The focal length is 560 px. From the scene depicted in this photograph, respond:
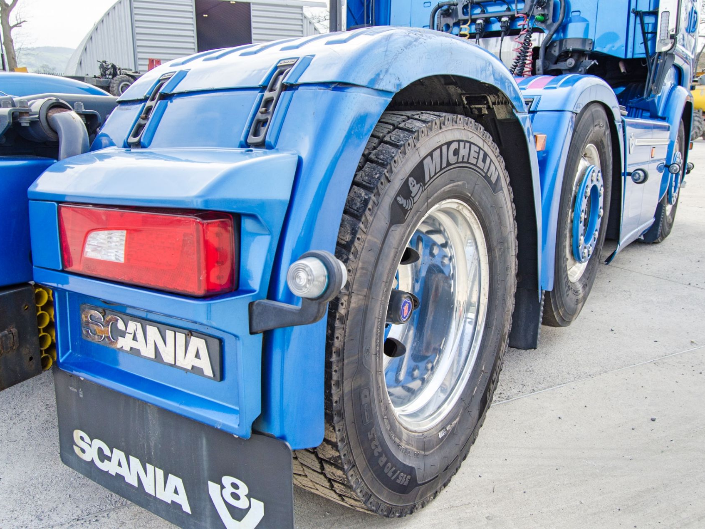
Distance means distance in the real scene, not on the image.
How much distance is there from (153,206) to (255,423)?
51 cm

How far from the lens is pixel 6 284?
61.9 inches

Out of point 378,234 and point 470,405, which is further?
point 470,405

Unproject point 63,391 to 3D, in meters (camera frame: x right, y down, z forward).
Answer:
(-0.78, 0.34, 1.54)

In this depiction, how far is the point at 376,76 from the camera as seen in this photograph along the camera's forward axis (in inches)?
52.7

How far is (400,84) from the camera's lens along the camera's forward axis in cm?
141

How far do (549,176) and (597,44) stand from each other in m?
1.76

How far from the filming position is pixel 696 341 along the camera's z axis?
3.10 meters

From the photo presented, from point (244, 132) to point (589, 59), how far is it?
3.42m

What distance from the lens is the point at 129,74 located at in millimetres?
11090

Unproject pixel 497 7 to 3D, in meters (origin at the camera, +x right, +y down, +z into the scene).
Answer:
(0.98, -1.74, 3.81)

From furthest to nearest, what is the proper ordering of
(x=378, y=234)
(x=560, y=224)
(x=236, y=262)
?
(x=560, y=224), (x=378, y=234), (x=236, y=262)

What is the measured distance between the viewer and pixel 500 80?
6.01 ft

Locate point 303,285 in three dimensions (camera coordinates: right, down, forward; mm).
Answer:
(-90, 38, 1025)

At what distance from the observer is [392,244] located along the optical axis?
4.58ft

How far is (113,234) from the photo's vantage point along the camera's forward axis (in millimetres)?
1214

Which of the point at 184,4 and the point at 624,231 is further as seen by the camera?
the point at 184,4

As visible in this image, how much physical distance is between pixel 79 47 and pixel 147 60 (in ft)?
9.42

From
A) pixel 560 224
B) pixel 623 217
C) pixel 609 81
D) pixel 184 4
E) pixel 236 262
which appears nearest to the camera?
pixel 236 262

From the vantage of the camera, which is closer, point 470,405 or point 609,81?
point 470,405

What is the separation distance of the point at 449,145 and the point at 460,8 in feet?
8.86

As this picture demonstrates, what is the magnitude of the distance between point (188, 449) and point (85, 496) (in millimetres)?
751

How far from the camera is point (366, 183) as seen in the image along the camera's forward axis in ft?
4.37
